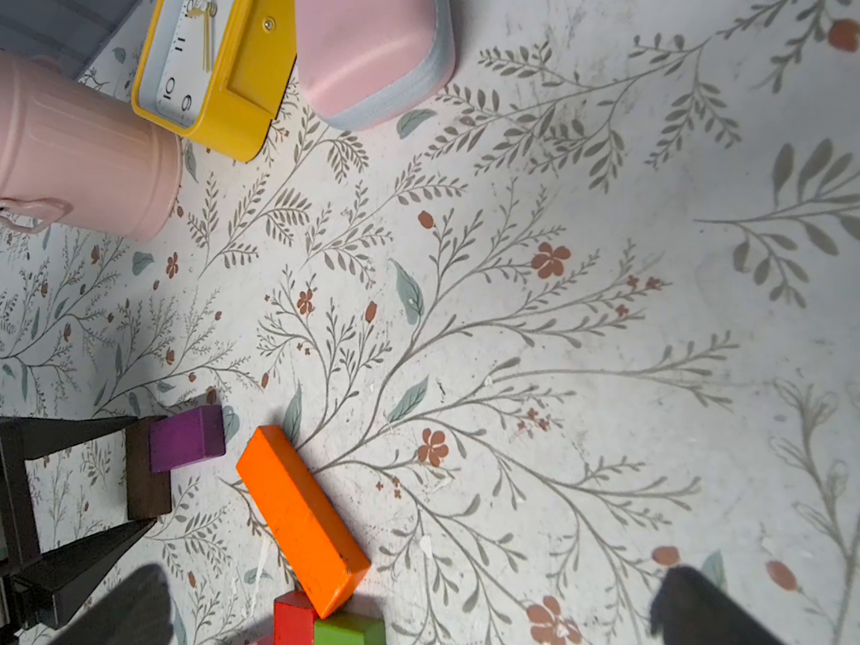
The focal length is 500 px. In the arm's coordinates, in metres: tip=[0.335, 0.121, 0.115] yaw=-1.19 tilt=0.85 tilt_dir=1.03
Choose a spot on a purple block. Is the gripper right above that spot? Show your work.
Purple block: pixel (187, 439)
Where the gripper would land: (592, 505)
Error right in the picture: about -0.238 m
Error up in the picture: about 0.013 m
Picture right, in the arm's axes = (cos(yaw), sin(yaw)) = (cos(-1.19), sin(-1.19)) = (0.372, -0.928)
Picture up, in the arm's axes = (-sin(yaw), cos(yaw)) = (0.928, 0.372)
Move = error right * picture right + error up * picture up = -0.238 * (0.372, -0.928) + 0.013 * (0.928, 0.372) = (-0.076, 0.226) m
Goal = tip + move = (0.335, 0.121) + (-0.076, 0.226) = (0.259, 0.347) m
Length of the move = sqrt((-0.076)^2 + 0.226^2) = 0.238 m
Lined up (within 0.02 m)? 0.238 >= 0.02, so no
